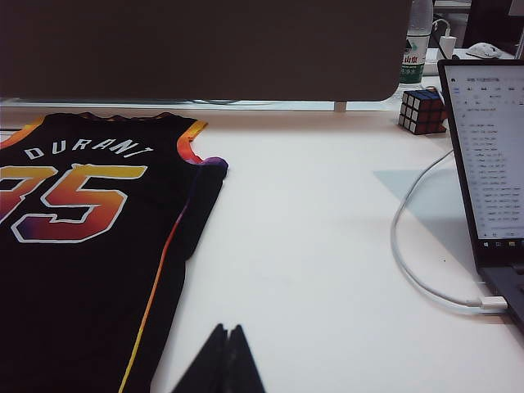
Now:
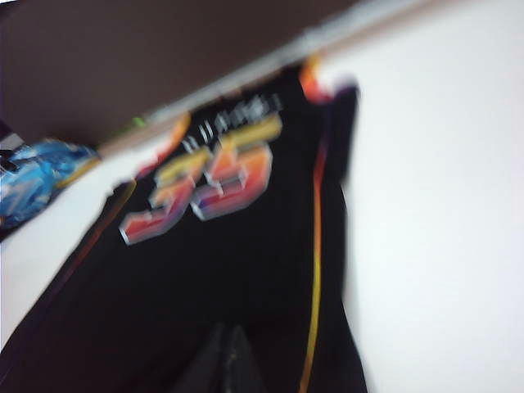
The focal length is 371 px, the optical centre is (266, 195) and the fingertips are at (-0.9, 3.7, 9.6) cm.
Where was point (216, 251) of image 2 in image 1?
[27, 282]
